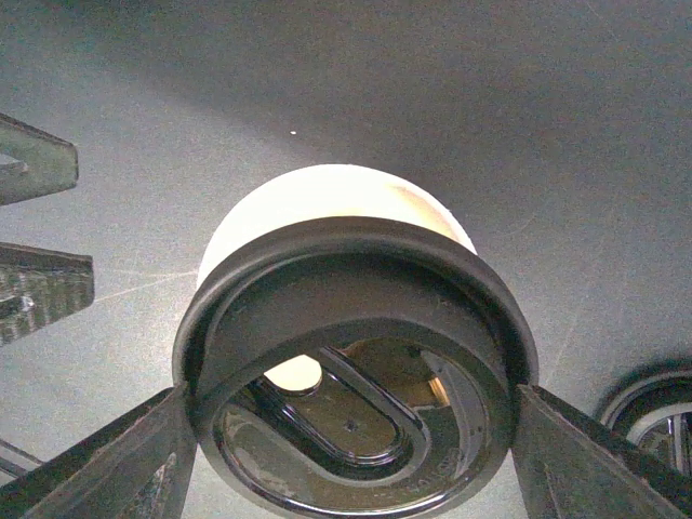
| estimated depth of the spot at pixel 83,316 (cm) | 27.2 |
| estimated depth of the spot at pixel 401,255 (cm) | 8.6 |
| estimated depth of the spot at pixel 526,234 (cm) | 21.7 |
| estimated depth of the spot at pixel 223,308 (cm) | 9.4 |
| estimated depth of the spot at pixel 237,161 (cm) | 24.1 |
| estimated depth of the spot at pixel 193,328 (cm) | 9.5 |
